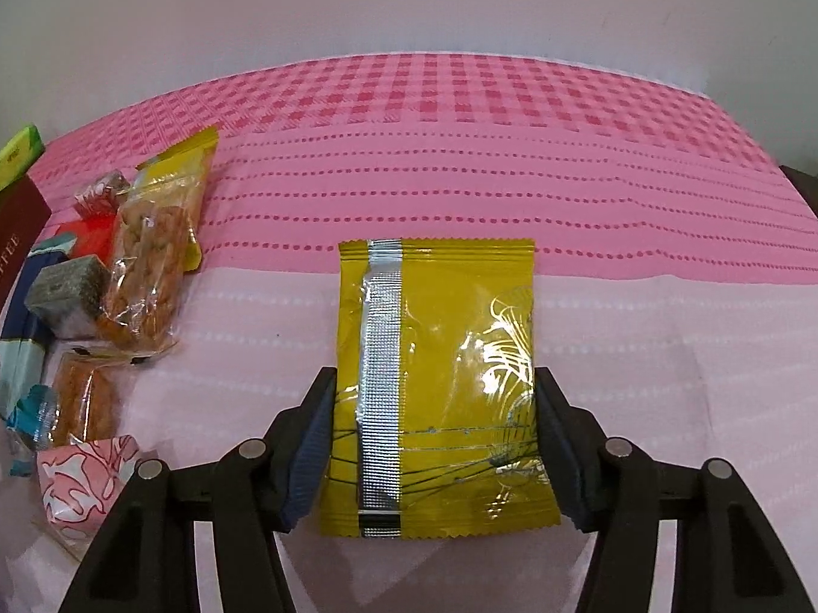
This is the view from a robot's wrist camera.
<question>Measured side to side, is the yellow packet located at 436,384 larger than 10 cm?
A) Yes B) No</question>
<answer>B) No</answer>
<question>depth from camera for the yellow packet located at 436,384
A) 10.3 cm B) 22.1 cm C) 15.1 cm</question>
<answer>A) 10.3 cm</answer>
